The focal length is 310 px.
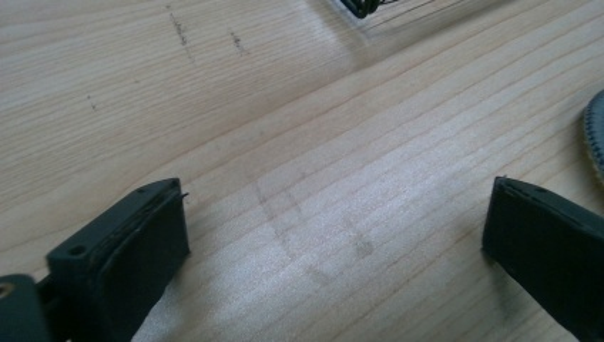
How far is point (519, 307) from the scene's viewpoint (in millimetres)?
88

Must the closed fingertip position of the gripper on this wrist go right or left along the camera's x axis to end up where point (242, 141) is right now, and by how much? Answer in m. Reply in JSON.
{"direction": "left", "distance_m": 0.032}

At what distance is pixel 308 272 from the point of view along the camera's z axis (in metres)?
0.094

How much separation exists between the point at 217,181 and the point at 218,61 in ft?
0.185

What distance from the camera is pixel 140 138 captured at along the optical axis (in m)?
0.116

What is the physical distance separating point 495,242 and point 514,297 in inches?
0.80

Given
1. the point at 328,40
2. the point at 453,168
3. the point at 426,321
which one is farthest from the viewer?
the point at 328,40

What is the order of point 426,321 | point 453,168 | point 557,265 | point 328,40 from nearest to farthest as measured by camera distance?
point 557,265 < point 426,321 < point 453,168 < point 328,40

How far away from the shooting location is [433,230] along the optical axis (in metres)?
0.099

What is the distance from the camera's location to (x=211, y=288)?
92mm

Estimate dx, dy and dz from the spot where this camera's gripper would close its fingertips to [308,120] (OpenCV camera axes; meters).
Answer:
(-0.007, -0.027, 0.005)

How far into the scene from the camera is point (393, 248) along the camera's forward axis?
0.097 metres

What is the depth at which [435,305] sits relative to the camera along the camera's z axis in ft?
0.292

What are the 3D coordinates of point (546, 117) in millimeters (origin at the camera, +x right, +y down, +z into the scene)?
(94, -21, 118)

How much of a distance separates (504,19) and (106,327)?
0.186m

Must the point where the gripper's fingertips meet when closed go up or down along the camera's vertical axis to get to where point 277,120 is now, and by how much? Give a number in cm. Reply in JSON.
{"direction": "up", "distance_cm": 2.7}

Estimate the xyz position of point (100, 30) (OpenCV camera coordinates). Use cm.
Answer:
(-9.3, -6.5, 14.2)

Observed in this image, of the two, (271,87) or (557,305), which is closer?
(557,305)

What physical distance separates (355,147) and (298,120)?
0.024 meters

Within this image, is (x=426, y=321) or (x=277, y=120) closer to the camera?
(x=426, y=321)

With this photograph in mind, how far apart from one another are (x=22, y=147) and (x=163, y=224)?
3.36 inches

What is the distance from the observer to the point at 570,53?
0.133m

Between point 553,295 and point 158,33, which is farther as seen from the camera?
point 158,33

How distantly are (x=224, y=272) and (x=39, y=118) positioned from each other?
0.098m

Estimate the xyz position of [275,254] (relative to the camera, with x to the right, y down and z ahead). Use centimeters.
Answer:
(-0.8, 2.6, 9.6)

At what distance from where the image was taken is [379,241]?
0.320 ft

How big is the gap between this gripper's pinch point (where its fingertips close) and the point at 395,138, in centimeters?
3.1
